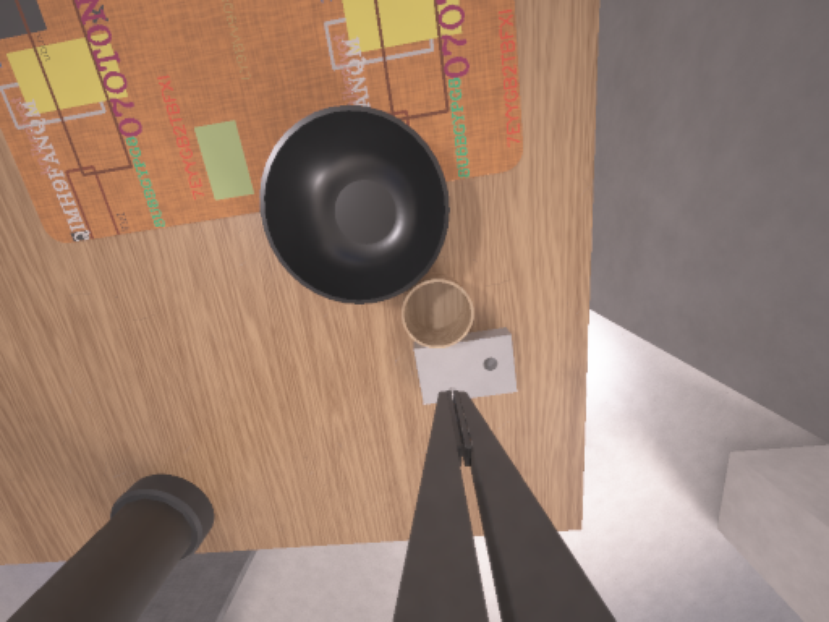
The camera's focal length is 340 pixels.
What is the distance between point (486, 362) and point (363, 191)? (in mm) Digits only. 168
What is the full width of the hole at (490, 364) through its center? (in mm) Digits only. 12
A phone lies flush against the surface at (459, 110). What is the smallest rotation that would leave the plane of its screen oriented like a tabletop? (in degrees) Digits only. 0
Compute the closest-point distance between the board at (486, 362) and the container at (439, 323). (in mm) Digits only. 7
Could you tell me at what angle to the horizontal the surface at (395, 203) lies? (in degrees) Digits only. 4
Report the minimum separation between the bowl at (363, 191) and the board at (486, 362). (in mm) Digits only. 57
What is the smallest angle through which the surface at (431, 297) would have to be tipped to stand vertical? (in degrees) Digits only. 90
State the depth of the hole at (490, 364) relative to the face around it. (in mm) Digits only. 9
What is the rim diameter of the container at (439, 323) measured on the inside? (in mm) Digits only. 48
